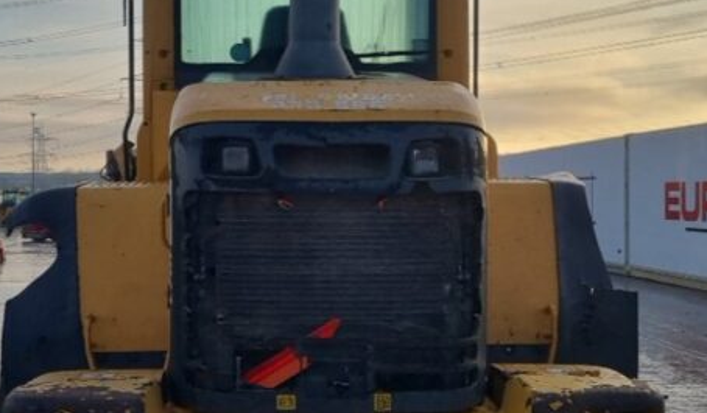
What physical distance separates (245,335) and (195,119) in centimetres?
77

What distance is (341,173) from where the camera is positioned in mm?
3687

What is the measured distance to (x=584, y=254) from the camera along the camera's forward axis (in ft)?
14.5

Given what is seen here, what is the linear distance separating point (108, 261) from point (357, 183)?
115 centimetres

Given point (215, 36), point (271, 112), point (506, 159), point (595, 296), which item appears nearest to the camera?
point (271, 112)

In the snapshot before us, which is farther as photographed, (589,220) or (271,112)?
(589,220)

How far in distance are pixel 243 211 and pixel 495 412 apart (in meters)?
1.15

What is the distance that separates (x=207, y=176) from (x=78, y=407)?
873 millimetres

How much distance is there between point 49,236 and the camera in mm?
4308

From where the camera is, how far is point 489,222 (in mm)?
4361

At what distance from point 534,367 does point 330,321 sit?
0.85 m

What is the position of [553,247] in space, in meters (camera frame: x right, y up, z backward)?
(0.81, -0.17, -4.40)

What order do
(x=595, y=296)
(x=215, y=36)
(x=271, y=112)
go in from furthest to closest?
(x=215, y=36)
(x=595, y=296)
(x=271, y=112)

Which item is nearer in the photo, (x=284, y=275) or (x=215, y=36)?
(x=284, y=275)

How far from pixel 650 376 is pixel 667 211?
1087 centimetres

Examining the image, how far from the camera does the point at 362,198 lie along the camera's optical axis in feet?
12.1

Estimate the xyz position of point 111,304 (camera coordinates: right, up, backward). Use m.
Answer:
(-0.95, -0.39, -4.20)

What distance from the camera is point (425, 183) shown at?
12.1ft

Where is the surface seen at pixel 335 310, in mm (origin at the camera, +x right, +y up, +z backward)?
(-63, -364, -3737)

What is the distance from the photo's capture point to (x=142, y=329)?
420 centimetres

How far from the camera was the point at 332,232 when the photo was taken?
12.2 ft

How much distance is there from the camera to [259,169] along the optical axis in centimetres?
364

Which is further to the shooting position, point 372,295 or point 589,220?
point 589,220
